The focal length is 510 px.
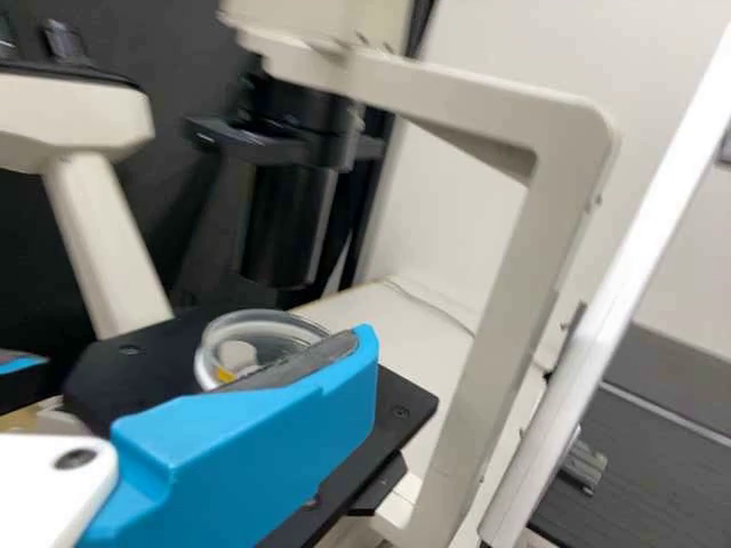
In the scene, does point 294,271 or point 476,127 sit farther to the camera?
point 294,271

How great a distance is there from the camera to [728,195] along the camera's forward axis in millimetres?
807

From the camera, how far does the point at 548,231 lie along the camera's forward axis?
0.20 m

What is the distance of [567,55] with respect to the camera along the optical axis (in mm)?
889

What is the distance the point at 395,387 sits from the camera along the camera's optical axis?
0.37 m

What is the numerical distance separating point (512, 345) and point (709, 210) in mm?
790

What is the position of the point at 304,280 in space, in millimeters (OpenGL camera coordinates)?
(-35, -4, -289)

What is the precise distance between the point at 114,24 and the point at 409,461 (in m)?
0.63

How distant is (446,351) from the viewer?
86.7 cm

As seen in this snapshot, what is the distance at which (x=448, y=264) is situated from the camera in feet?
3.51

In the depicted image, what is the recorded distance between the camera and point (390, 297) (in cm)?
102.3

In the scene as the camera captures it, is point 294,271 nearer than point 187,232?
Yes

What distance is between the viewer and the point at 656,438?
0.44 meters

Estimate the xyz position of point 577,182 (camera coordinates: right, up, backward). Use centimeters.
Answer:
(7.7, 3.3, -18.7)

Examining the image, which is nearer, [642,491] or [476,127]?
[476,127]

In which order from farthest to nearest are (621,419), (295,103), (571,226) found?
1. (621,419)
2. (295,103)
3. (571,226)

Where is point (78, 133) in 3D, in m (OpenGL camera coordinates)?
(-0.205, 0.100, -0.368)

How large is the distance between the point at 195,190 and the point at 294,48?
0.66m

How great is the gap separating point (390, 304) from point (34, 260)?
578 millimetres

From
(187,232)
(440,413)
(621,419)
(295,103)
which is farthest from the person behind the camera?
(187,232)

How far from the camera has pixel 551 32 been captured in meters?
0.90

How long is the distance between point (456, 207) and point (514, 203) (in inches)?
4.58

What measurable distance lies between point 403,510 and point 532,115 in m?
0.21
